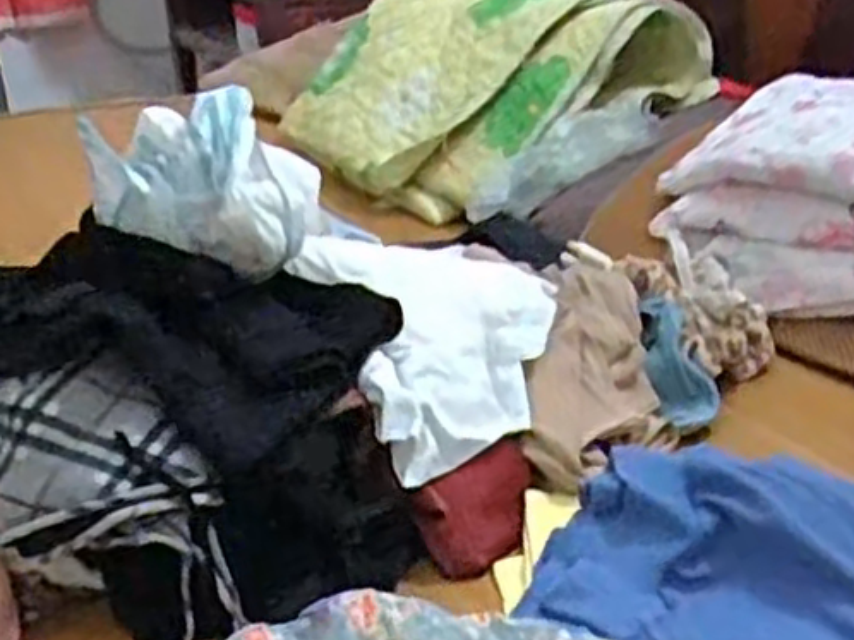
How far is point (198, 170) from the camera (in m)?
0.70
